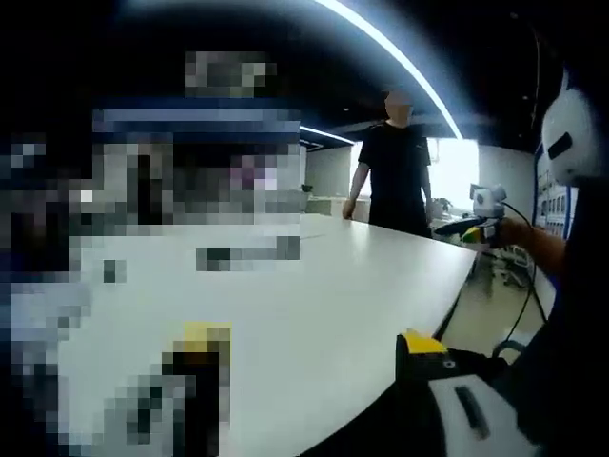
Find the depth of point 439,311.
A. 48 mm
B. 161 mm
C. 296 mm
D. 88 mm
C. 296 mm
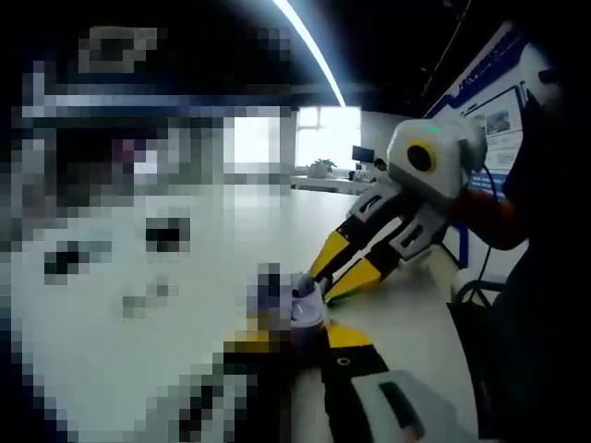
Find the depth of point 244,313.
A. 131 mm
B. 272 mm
A. 131 mm
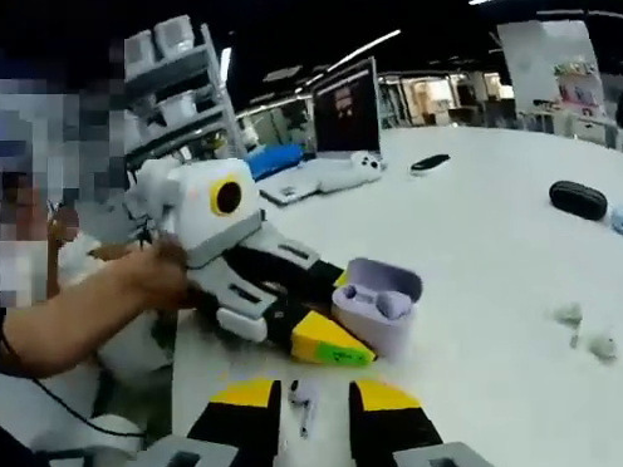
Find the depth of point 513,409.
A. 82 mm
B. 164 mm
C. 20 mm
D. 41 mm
A. 82 mm
